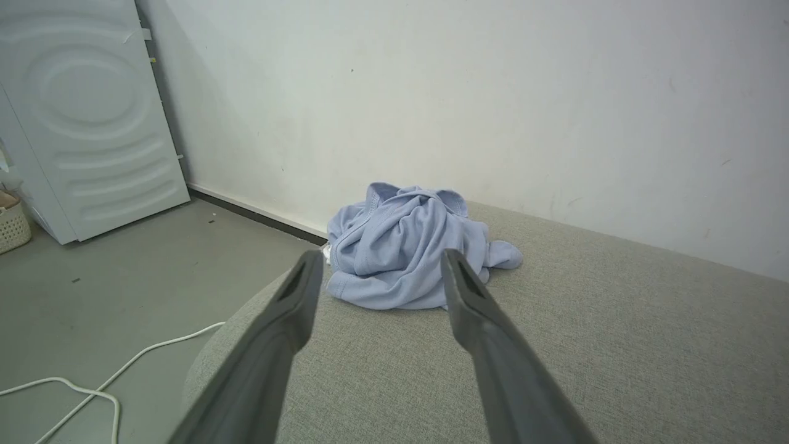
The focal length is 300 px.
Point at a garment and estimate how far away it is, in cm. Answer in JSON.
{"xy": [406, 250], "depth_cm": 31.7}
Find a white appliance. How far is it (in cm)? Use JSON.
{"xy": [86, 116], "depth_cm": 99.7}
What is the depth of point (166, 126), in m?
1.227
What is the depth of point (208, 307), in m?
0.878
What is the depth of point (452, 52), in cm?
62.0
